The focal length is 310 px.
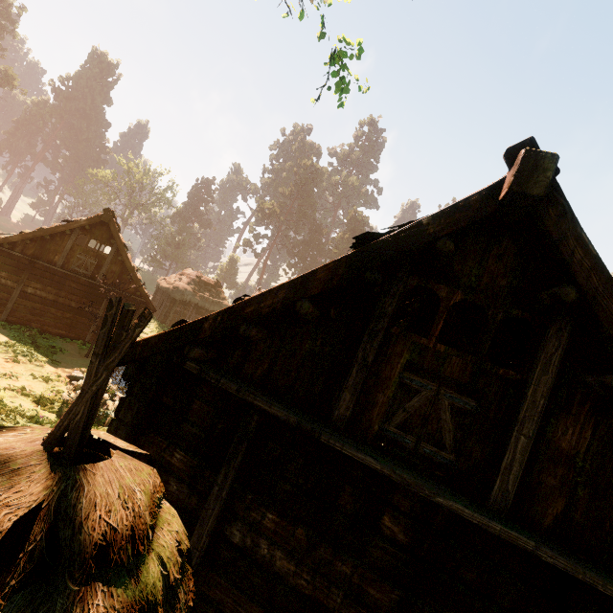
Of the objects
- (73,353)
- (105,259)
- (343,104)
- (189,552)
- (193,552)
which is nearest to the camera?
(189,552)

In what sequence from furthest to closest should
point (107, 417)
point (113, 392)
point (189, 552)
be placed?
point (113, 392)
point (107, 417)
point (189, 552)

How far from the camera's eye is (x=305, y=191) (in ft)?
205

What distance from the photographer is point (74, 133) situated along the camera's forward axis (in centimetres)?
6750

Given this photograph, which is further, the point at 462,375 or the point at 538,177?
the point at 462,375

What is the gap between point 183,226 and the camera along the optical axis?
198 ft

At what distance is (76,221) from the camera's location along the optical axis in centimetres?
1761

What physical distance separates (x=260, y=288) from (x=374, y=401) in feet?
117

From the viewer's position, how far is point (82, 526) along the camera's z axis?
154cm

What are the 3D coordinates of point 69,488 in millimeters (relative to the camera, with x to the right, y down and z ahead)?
(-1266, 969, 1637)

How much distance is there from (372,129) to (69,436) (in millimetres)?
88640

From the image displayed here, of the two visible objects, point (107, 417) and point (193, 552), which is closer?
point (193, 552)

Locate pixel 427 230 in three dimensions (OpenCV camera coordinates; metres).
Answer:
(1.58, -0.99, 4.00)

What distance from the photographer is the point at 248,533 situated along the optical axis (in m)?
4.04

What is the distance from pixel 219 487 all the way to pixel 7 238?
1992 cm

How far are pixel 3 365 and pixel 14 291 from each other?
7028 millimetres

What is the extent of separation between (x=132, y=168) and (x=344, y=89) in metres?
68.9

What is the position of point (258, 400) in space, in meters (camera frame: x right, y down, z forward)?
(-0.66, 1.29, 4.18)

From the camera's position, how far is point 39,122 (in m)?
63.1

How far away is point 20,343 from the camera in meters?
14.0

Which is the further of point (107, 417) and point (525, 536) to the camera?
point (107, 417)

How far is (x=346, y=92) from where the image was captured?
5.82m

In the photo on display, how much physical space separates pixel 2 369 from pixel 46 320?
7070 mm
